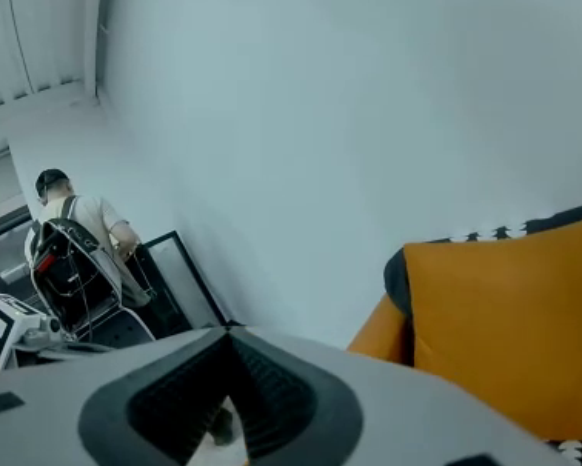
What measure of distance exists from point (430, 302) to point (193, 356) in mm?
506

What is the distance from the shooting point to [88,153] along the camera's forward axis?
157.9cm

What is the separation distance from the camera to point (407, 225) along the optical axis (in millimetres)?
666

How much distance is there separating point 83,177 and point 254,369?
241.5cm

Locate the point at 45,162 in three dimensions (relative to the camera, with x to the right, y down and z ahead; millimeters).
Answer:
(-2209, -606, 1318)

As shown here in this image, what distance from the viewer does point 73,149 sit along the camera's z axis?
1486 mm

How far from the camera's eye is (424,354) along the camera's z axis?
1.497 feet

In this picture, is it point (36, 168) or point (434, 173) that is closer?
point (434, 173)

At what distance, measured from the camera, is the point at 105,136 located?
1.69 meters

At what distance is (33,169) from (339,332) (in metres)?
2.74

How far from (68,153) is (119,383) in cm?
255.4

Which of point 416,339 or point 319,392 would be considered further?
point 416,339

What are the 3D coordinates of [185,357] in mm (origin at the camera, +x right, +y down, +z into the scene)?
(-38, 49, 79)

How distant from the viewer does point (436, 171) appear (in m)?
0.53

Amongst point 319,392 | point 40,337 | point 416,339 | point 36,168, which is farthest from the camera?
point 36,168

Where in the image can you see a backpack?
(71, 233)

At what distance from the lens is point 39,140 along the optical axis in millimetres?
1255

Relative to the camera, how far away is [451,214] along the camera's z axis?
1.818ft
